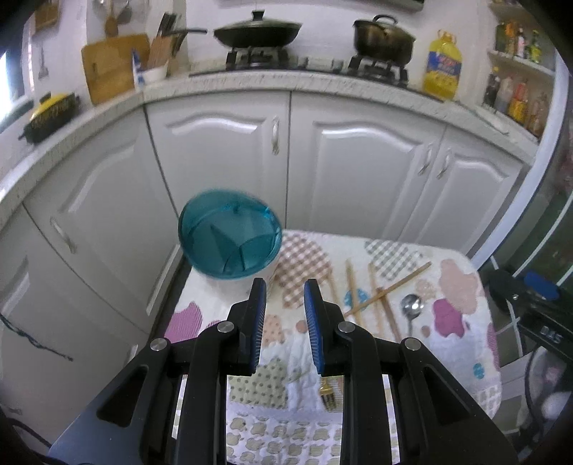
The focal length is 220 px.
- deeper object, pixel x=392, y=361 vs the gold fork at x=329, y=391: the gold fork at x=329, y=391
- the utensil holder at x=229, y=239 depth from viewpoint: 11.8 inches
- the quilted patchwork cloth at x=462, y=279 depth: 13.4 inches
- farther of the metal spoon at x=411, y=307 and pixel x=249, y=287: the metal spoon at x=411, y=307
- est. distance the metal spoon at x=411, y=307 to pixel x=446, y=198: 21.3 inches
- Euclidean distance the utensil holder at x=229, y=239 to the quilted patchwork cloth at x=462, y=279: 17.9 inches
